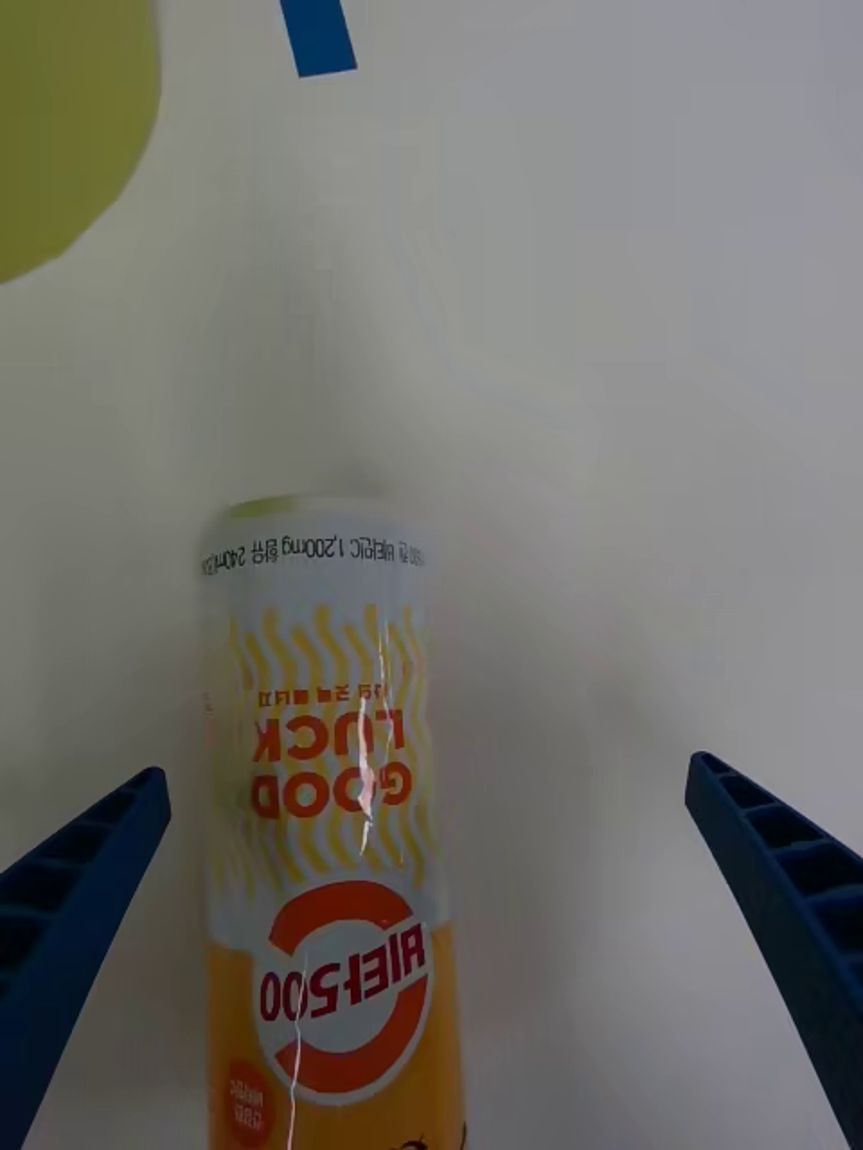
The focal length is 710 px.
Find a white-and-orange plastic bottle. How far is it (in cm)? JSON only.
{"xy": [333, 809], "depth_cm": 13.0}
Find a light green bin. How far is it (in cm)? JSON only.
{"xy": [63, 126], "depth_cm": 20.3}
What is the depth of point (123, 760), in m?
0.179
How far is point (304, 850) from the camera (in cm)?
12.7
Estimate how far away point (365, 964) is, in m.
0.126
